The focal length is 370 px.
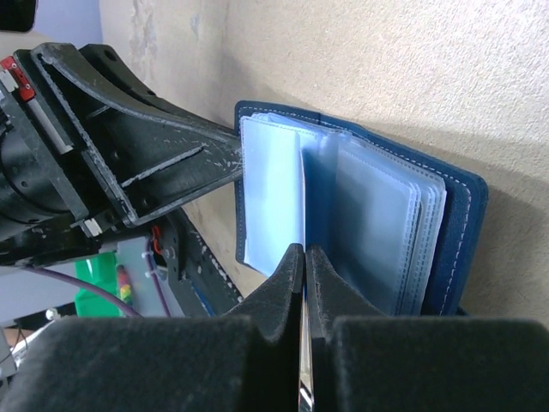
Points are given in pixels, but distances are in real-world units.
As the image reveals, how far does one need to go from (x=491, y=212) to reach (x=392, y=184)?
3.3 centimetres

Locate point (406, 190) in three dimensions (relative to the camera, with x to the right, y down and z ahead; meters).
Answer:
(0.045, -0.005, 0.123)

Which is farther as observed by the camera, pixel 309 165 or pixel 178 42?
pixel 178 42

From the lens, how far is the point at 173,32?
317mm

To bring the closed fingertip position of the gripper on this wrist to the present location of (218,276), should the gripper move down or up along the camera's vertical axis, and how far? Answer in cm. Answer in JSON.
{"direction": "down", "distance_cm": 4.5}

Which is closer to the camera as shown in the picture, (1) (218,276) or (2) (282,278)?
(2) (282,278)

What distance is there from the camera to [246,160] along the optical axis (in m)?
0.202

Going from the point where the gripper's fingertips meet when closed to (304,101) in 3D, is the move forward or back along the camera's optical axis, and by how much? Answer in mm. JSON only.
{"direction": "forward", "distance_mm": 38}

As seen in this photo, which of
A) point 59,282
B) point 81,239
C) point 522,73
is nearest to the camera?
point 522,73

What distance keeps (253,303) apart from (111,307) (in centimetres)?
84.7

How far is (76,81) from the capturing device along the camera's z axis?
0.640 feet

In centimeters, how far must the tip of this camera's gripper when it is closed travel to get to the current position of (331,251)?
2.5

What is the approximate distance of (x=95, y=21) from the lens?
578 millimetres

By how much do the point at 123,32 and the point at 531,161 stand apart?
47.3 cm

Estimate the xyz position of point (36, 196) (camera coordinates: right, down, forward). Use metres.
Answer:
(-0.137, -0.006, 0.228)

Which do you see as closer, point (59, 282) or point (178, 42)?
point (178, 42)

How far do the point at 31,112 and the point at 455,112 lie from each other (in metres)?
0.200

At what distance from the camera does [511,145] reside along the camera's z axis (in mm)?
105

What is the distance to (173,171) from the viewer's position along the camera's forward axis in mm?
219

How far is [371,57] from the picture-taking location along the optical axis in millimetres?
145

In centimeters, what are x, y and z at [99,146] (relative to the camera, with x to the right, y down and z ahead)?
(-9.2, -3.2, 20.7)

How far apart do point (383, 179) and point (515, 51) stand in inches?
2.18

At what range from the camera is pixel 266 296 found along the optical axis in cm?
9.1

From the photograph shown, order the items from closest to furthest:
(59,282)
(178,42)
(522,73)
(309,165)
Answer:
(522,73)
(309,165)
(178,42)
(59,282)

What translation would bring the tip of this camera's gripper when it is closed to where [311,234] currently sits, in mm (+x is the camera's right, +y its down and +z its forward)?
(5, -4, 23)

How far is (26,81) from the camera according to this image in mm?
194

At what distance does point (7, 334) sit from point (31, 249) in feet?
3.433
